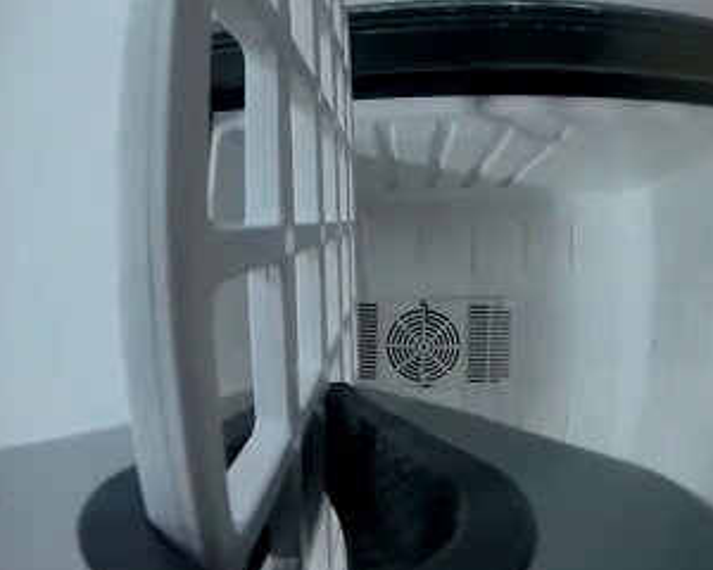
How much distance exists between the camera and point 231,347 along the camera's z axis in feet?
0.787

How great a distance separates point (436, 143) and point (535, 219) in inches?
7.91

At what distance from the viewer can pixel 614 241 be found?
1.237ft

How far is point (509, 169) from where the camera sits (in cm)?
31.3

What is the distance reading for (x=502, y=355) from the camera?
398 millimetres

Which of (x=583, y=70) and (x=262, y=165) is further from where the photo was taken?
(x=583, y=70)

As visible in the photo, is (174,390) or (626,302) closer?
(174,390)

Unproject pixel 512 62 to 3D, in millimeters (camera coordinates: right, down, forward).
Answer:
(89, -117, 166)

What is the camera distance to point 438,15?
0.153 meters

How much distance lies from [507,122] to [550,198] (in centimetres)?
21.2

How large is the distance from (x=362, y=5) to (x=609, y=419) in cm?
50.6

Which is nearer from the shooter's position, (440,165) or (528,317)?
(440,165)

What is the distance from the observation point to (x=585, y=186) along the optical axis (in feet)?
1.175

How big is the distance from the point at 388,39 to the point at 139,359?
19.1cm

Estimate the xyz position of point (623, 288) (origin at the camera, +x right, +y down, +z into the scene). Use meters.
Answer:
(0.316, 0.015, 0.383)

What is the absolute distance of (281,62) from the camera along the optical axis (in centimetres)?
7.0

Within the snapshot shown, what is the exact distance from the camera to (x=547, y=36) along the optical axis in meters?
0.151
